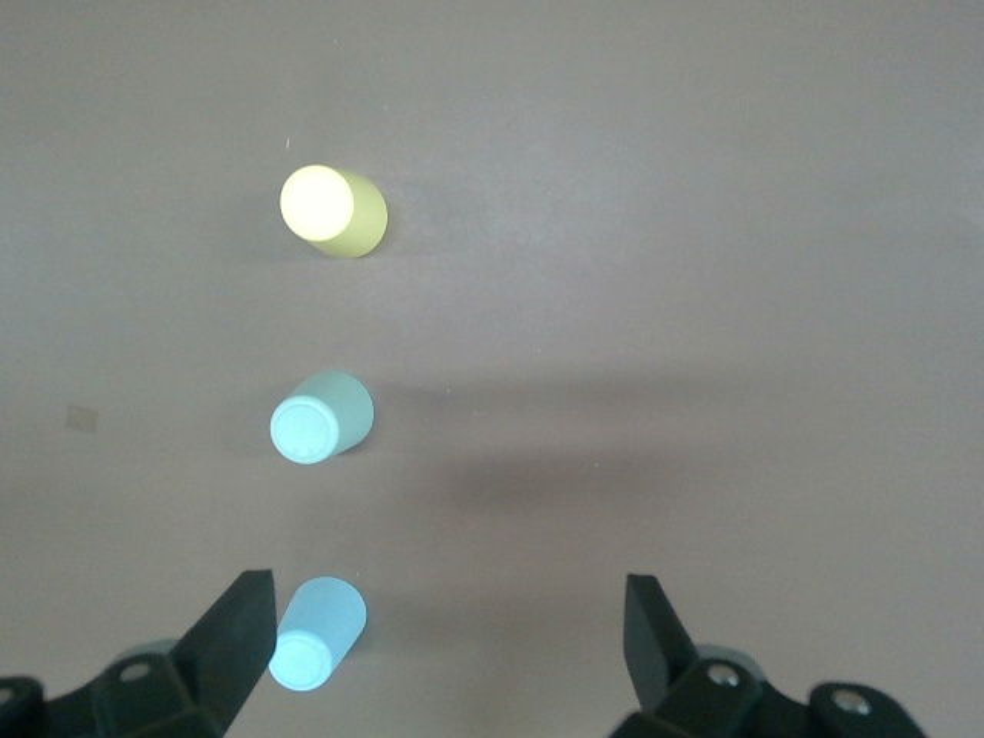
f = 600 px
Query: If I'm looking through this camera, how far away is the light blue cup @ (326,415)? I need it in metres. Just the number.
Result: 0.469
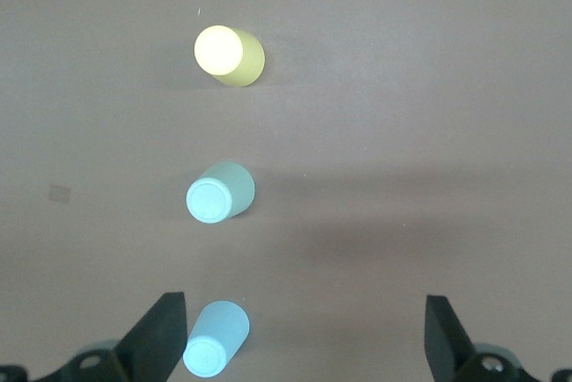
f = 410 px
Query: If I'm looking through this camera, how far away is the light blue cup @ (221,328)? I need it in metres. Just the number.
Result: 0.537
